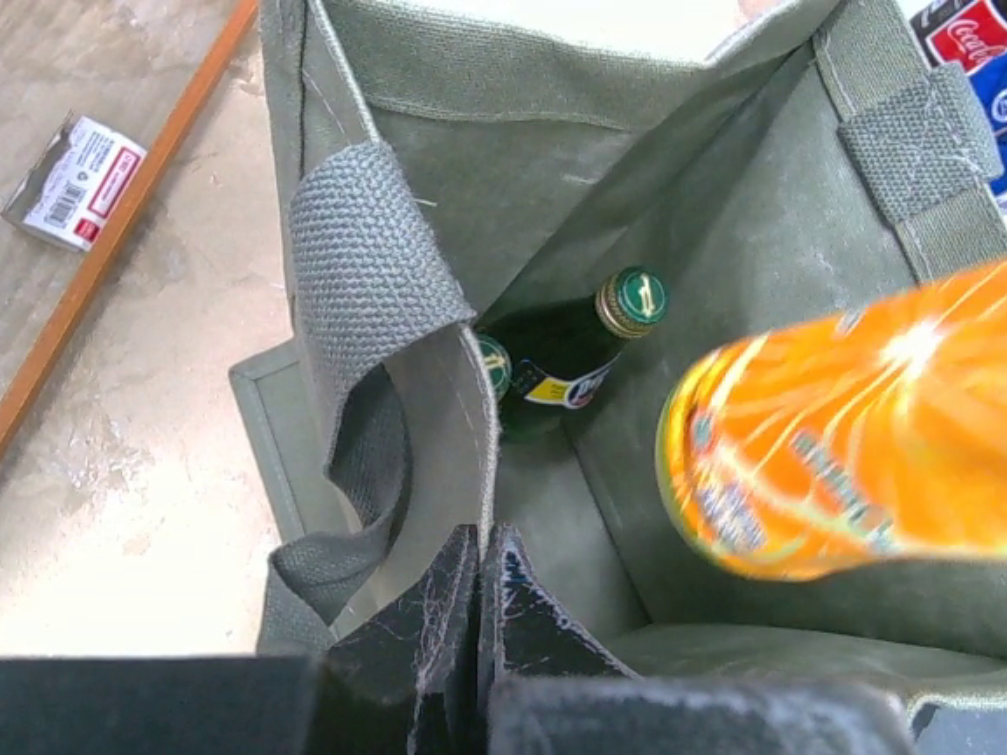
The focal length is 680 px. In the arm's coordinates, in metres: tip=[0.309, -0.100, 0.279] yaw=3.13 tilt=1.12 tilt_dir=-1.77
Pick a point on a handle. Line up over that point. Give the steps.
Handle: at (368, 263)
Going straight down, the gripper lands at: (342, 580)
Gap right in the image ≈ -0.032 m (measured in the arm's xy plane; from this camera angle, the point appears right of the landing spot)
Gap up in the image ≈ 0.048 m
Image right, in the arm's axes = (cos(yaw), sin(yaw)) = (cos(3.13), sin(3.13)) = (-1.000, 0.012)
Image up, in the arm's axes = (-sin(yaw), cos(yaw)) = (-0.012, -1.000)
Move = gap right · image right + gap up · image up = -0.032 · (-1.000, 0.012) + 0.048 · (-0.012, -1.000) = (0.031, -0.048) m
New position = tip + move = (0.309, -0.100) + (0.031, -0.048) = (0.340, -0.148) m
Distance to move = √(0.031² + (-0.048)²) = 0.057 m
Lined up before moving (within 0.02 m)? 0.057 ≥ 0.02, so no
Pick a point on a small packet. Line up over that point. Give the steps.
Small packet: at (76, 179)
Going straight down, the gripper lands at: (342, 580)
Gap right in the image ≈ -0.154 m
Gap up in the image ≈ 0.204 m
Image right, in the arm's axes = (cos(yaw), sin(yaw)) = (cos(3.13), sin(3.13)) = (-1.000, 0.012)
Image up, in the arm's axes = (-sin(yaw), cos(yaw)) = (-0.012, -1.000)
Move = gap right · image right + gap up · image up = -0.154 · (-1.000, 0.012) + 0.204 · (-0.012, -1.000) = (0.152, -0.206) m
New position = tip + move = (0.309, -0.100) + (0.152, -0.206) = (0.461, -0.306) m
Distance to move = √(0.152² + (-0.206)²) = 0.256 m
Lined up before moving (within 0.02 m)? 0.256 ≥ 0.02, so no
